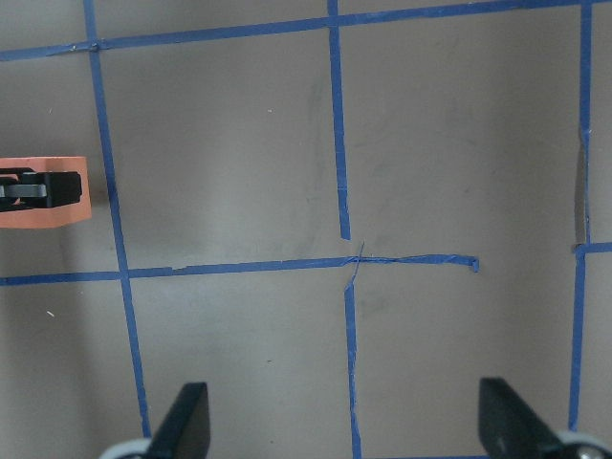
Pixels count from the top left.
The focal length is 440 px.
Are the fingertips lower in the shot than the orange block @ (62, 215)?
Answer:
yes
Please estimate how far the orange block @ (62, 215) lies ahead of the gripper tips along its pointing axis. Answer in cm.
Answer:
24.9
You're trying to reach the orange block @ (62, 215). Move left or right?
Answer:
left
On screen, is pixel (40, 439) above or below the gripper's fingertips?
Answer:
below
